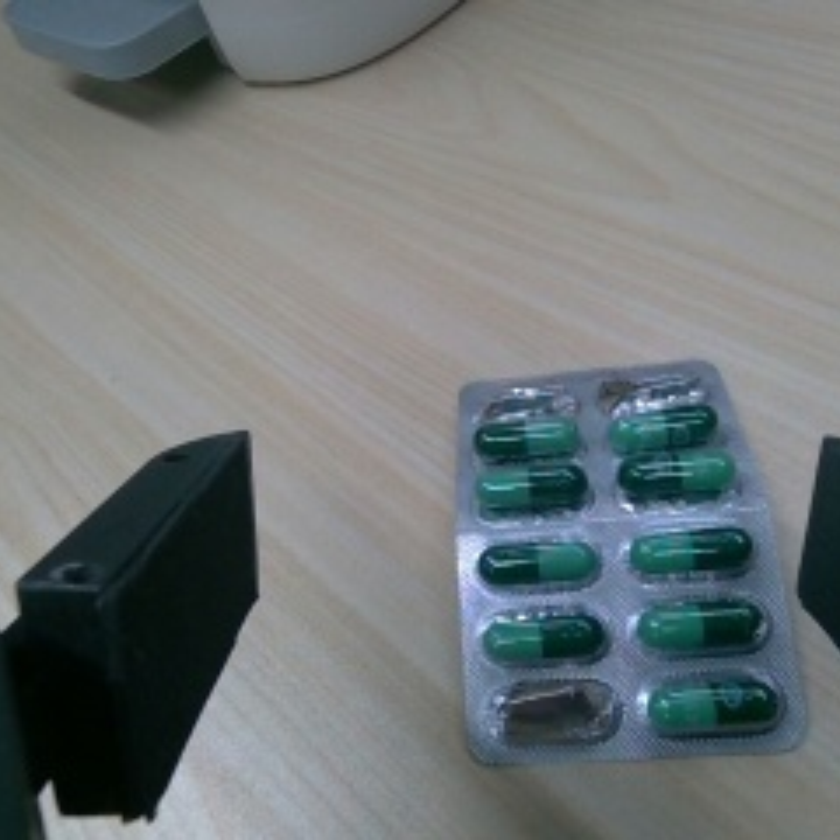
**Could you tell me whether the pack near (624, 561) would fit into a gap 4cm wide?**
No

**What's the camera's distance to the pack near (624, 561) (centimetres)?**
Approximately 13.7cm.

